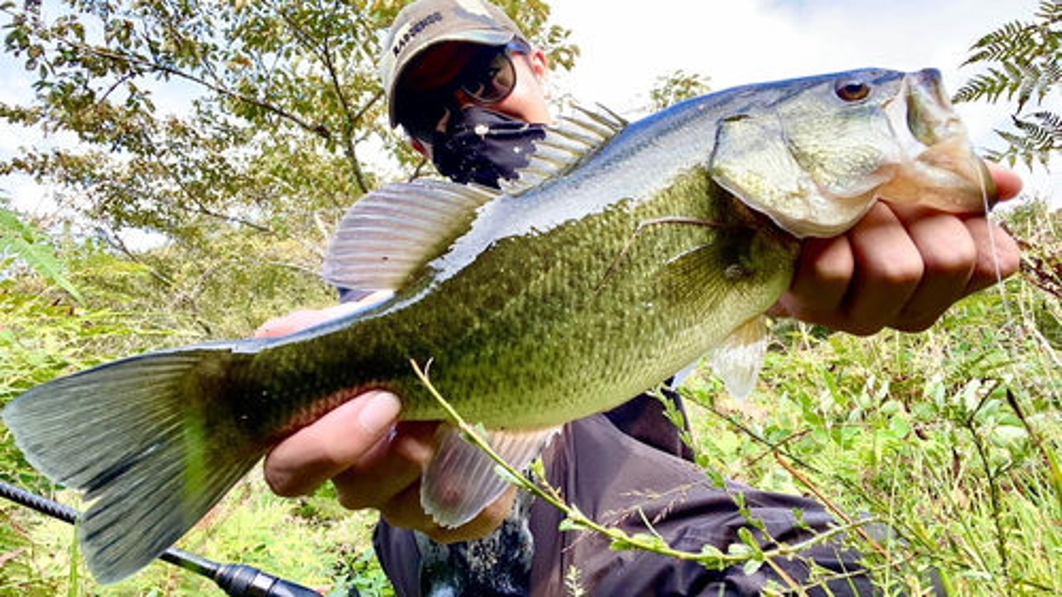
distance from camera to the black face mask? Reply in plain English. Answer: The z-distance from the camera to the black face mask is 64.7 cm.
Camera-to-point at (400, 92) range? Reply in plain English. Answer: From the viewpoint of this photo, the point at (400, 92) is 76.6 cm away.
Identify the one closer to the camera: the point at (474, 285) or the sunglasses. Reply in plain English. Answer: Looking at the point at (474, 285) and the sunglasses, what sits nearer the lens is the point at (474, 285).
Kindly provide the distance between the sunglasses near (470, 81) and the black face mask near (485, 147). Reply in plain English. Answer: The direct distance between the sunglasses near (470, 81) and the black face mask near (485, 147) works out to 11.6 cm.
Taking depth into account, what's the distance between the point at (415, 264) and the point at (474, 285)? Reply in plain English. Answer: The estimated distance from the point at (474, 285) to the point at (415, 264) is 2.9 cm.
